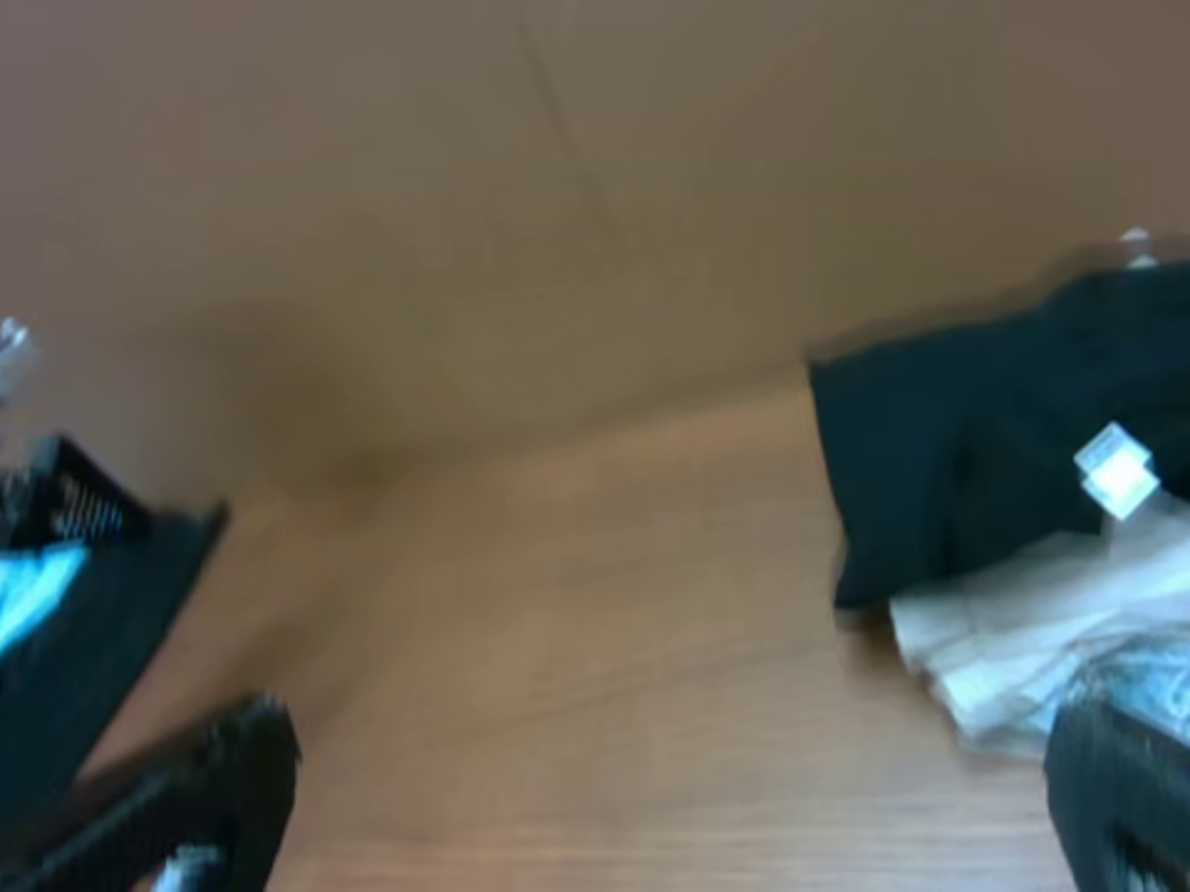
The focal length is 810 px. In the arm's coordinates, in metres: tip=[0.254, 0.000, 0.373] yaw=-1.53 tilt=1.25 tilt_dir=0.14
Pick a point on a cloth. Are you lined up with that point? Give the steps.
Cloth: pixel (960, 410)
Going straight down, the gripper lands: below the picture
Gap right in the picture ≈ 0.095 m
Gap up in the picture ≈ 0.303 m
Picture right, in the arm's axes = (cos(yaw), sin(yaw)) = (cos(-1.53), sin(-1.53)) = (0.041, -0.999)
Picture up, in the arm's axes = (-sin(yaw), cos(yaw)) = (0.999, 0.041)
Move = gap right * picture right + gap up * picture up = 0.095 * (0.041, -0.999) + 0.303 * (0.999, 0.041) = (0.307, -0.082) m
Goal = tip + move = (0.254, 0.000) + (0.307, -0.082) = (0.561, -0.082) m
Distance to move = sqrt(0.307^2 + (-0.082)^2) = 0.318 m
Lined up (within 0.02 m)? 0.318 >= 0.02, so no
